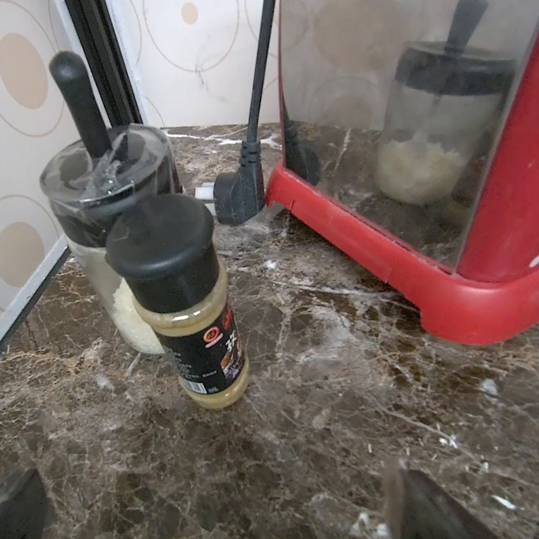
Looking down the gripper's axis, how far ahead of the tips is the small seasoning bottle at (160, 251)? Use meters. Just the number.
0.055
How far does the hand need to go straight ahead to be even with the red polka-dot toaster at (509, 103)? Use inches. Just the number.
2.8
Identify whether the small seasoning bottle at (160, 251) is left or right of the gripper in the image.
left
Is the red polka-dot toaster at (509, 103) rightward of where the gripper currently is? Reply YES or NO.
YES
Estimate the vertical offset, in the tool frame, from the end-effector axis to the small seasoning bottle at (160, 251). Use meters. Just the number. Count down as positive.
-0.040
